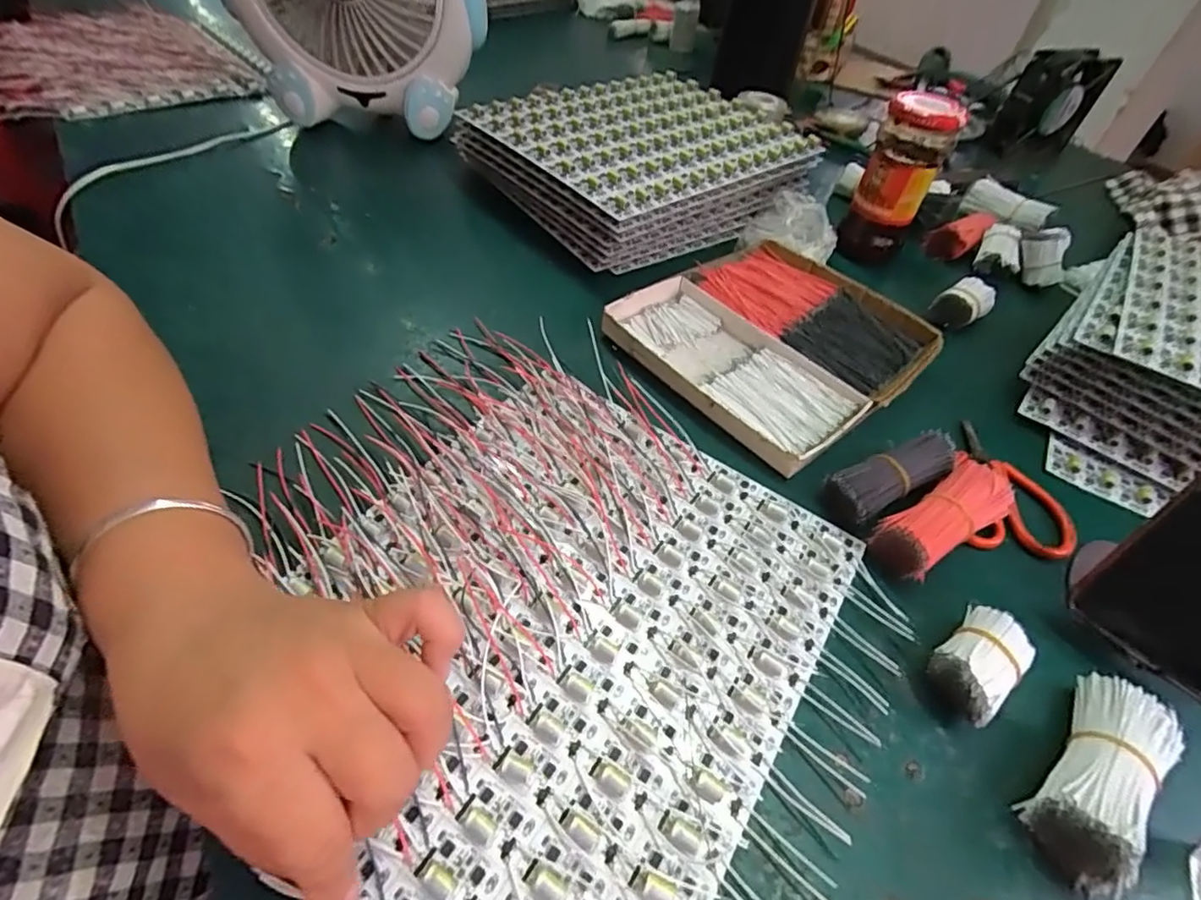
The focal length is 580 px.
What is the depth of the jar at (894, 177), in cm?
53.0
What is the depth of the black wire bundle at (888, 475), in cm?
35.3
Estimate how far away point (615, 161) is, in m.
0.568
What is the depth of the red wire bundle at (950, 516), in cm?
33.6
